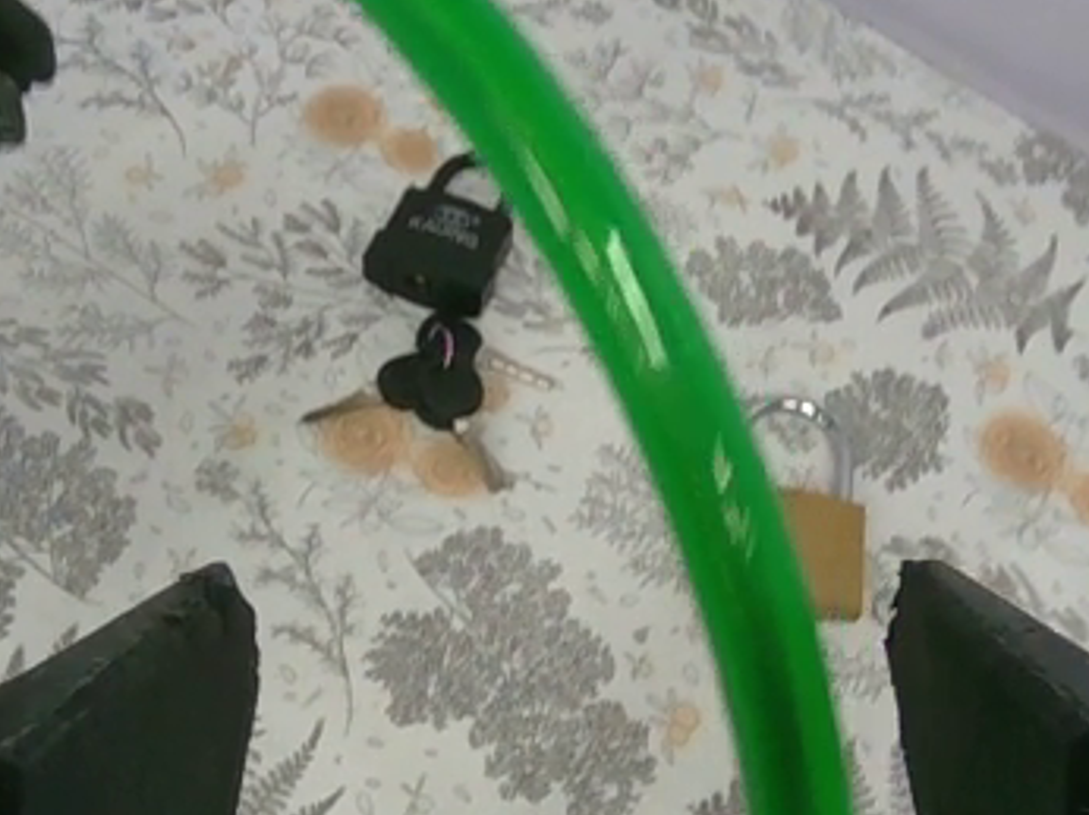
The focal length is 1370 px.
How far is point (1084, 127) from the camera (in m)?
0.704
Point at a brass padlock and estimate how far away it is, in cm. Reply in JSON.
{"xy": [826, 517], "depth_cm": 56.0}
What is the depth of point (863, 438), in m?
0.601
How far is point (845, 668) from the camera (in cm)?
54.3
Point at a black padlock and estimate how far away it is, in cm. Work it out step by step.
Location: (439, 250)
Edges: (398, 208), (502, 260)
Size in pixels = √((502 - 398)² + (260 - 208)²) = 116 px
Physical size ≈ 5.3 cm
Depth = focal length · physical size / size in pixels = 1370 · 5.3 / 116 = 62.6 cm
